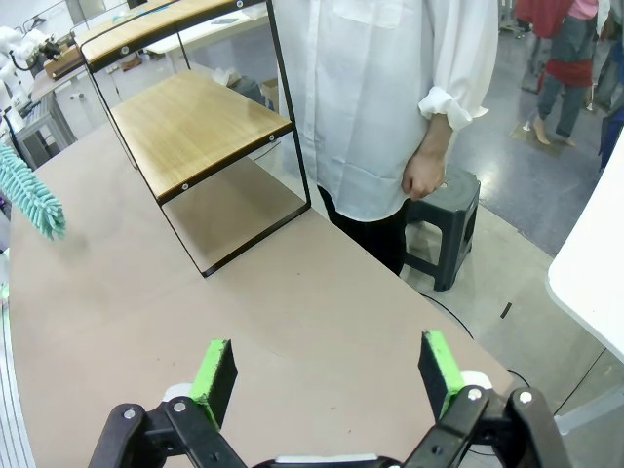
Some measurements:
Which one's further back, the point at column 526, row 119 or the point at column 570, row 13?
point at column 526, row 119
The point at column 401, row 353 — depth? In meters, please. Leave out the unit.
0.40
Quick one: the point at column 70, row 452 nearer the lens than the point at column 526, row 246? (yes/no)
Yes.
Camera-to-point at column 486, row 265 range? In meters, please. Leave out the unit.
1.38
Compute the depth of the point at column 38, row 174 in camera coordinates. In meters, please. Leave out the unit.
0.84
